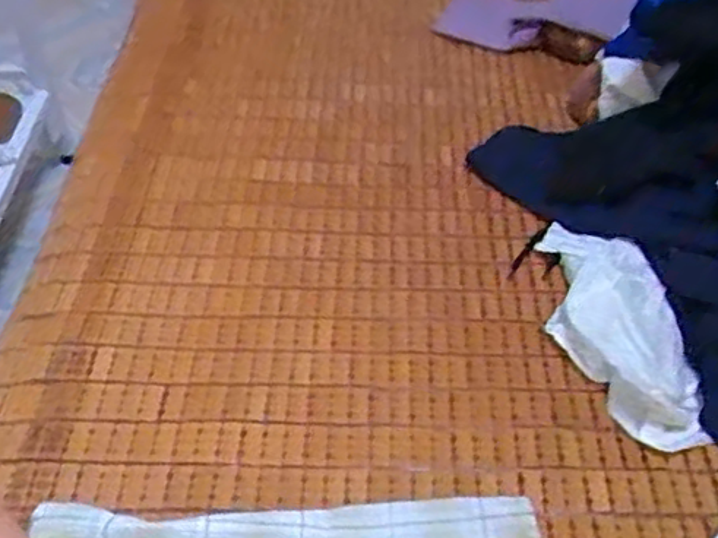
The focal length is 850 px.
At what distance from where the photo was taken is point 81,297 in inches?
26.06

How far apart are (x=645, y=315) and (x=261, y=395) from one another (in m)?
0.28

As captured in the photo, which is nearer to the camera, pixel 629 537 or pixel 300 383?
pixel 629 537

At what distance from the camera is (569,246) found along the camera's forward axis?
701mm

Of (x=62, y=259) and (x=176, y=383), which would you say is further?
(x=62, y=259)

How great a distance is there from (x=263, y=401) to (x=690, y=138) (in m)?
0.43

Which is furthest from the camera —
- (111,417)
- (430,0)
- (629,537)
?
(430,0)

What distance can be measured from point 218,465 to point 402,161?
360mm

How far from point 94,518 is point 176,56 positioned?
54.2cm

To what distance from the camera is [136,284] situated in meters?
0.67

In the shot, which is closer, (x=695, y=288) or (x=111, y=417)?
(x=111, y=417)

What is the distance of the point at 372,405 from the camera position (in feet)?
1.94

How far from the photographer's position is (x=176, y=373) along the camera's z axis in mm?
609

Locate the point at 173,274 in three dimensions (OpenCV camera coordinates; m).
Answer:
(-0.147, 0.004, 0.685)

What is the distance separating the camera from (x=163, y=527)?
0.49 metres

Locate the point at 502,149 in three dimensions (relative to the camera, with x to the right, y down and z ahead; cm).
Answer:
(13.5, -11.2, 79.8)

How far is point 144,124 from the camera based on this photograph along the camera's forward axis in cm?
84.1

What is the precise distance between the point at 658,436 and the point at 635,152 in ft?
0.95

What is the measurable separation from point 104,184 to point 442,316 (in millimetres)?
328

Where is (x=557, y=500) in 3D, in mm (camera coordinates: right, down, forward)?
(127, 148, 539)

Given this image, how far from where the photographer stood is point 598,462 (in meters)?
0.56

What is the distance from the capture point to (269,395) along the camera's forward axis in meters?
0.59

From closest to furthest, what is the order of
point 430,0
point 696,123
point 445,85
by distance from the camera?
point 696,123
point 445,85
point 430,0
